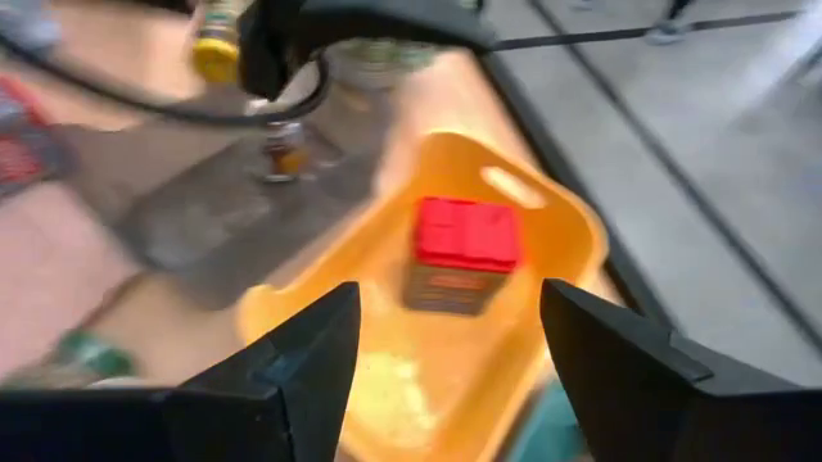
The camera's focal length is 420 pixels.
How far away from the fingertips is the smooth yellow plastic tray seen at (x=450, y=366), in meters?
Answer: 0.195
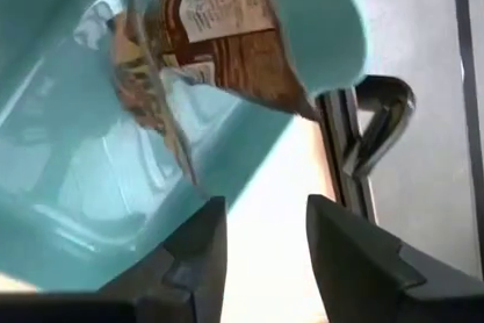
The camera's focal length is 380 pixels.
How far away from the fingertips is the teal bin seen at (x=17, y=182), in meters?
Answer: 0.162
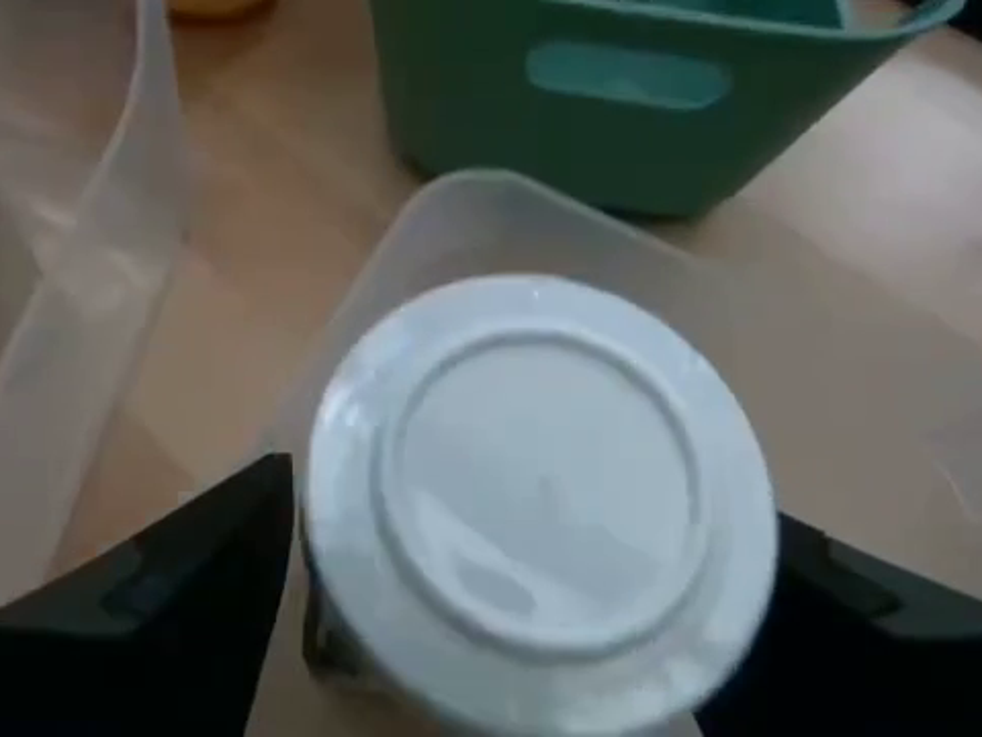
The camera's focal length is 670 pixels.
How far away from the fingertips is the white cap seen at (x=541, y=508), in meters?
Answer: 0.043
